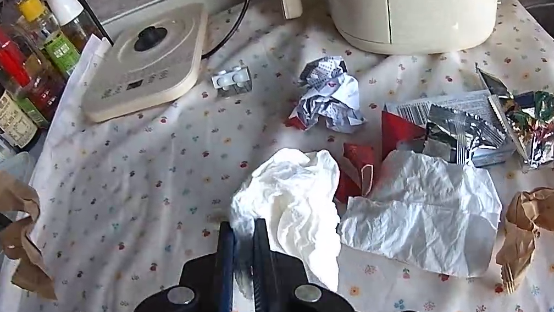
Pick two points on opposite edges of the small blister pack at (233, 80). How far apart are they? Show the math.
Physical span ≈ 4.2 cm
Edge pixels: (214, 86), (250, 76)
Apparent span = √((250 − 214)² + (86 − 76)²) = 37 px
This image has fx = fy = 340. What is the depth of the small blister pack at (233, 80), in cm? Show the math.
Distance from the camera = focal length × physical span / apparent span = 340 × 4.2 / 37 = 38.6 cm
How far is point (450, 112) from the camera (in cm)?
21.7
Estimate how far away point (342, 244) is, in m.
0.235
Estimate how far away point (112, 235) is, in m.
0.310
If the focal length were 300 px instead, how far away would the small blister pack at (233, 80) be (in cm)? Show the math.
Distance from the camera = focal length × physical span / apparent span = 300 × 4.2 / 37 = 34.1 cm
